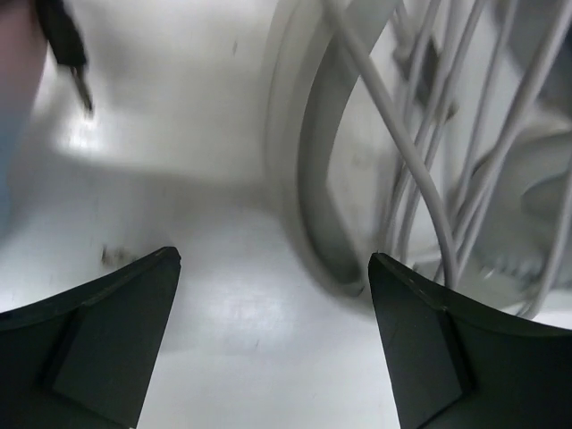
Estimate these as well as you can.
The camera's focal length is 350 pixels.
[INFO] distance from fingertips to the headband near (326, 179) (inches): 1.9
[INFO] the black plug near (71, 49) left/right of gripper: left
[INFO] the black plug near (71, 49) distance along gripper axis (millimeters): 6
